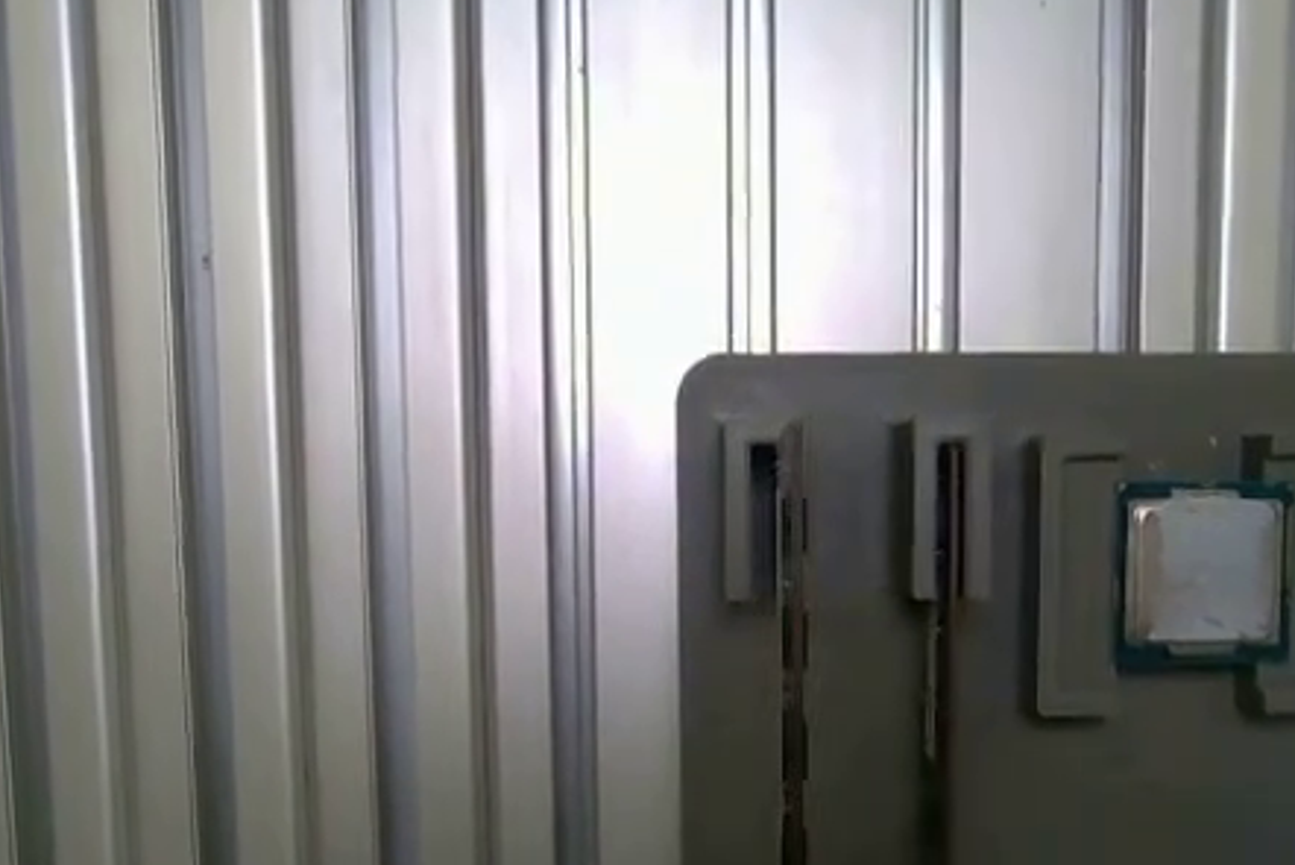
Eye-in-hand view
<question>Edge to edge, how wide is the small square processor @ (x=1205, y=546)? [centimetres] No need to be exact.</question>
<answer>3 centimetres</answer>
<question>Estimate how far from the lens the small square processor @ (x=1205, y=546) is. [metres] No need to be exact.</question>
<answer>0.23 metres</answer>
